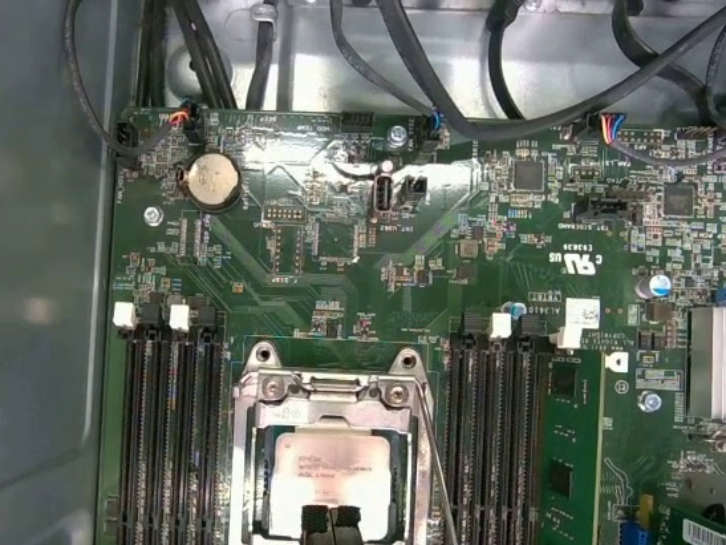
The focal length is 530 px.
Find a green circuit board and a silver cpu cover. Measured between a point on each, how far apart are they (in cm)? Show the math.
Green circuit board: at (542, 225), depth ≈ 20.3 cm
Silver cpu cover: at (324, 437), depth ≈ 19.5 cm
Difference across the image ≈ 11.7 cm
Depth difference = 20.3 - 19.5 = 0.8 cm
Distance = √(difference across the image² + depth difference²) = √(11.7² + 0.8²) = 11.7 cm
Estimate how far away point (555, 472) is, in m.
0.18
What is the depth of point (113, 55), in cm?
20.5
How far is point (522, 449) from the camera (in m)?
0.20
